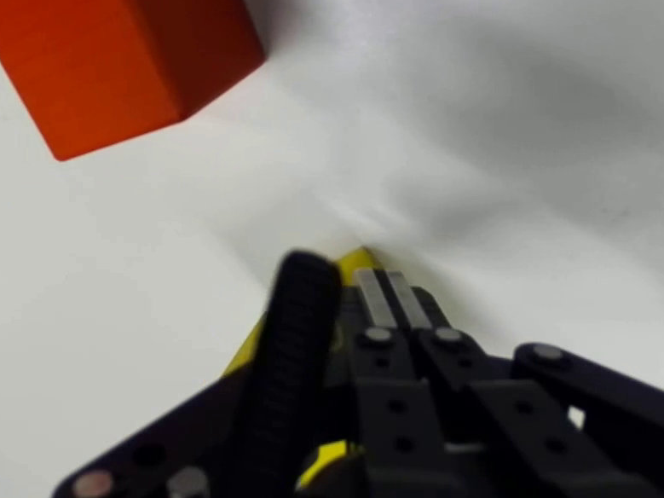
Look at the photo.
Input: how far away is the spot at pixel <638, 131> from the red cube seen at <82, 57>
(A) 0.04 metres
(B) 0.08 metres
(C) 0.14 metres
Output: C
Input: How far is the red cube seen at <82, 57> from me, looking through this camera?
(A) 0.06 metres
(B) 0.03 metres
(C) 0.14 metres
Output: C
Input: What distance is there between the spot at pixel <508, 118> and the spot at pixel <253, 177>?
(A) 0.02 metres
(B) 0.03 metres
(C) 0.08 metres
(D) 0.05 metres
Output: C
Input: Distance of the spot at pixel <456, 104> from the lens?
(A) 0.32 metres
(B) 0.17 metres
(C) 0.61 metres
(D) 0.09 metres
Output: B
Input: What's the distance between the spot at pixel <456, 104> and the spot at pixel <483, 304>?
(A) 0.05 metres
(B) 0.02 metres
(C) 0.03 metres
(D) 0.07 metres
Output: D
